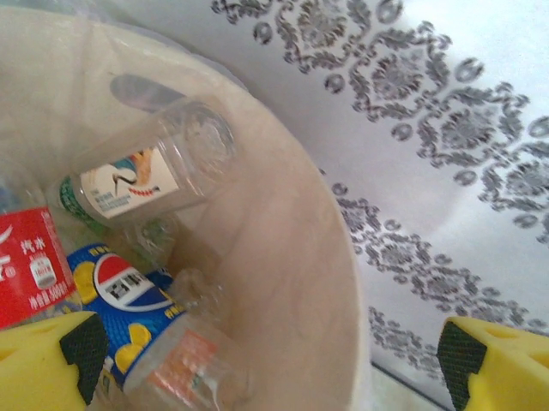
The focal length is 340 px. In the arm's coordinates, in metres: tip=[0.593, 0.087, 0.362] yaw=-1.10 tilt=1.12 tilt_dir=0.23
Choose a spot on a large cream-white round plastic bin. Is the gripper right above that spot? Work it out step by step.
Large cream-white round plastic bin: at (271, 235)
Spot straight below the gripper: (170, 384)
Gap right in the image ≈ 0.049 m
Gap up in the image ≈ 0.094 m
Image right, in the arm's axes = (cos(yaw), sin(yaw)) = (cos(-1.10), sin(-1.10)) = (0.454, -0.891)
Image up, in the arm's axes = (-sin(yaw), cos(yaw)) = (0.891, 0.454)
Move = gap right × image right + gap up × image up = 0.049 × (0.454, -0.891) + 0.094 × (0.891, 0.454) = (0.106, -0.001) m
New position = tip + move = (0.593, 0.087) + (0.106, -0.001) = (0.699, 0.086) m
Length of the move = √(0.106² + (-0.001)²) = 0.106 m
Lined up (within 0.02 m)? 0.106 ≥ 0.02, so no
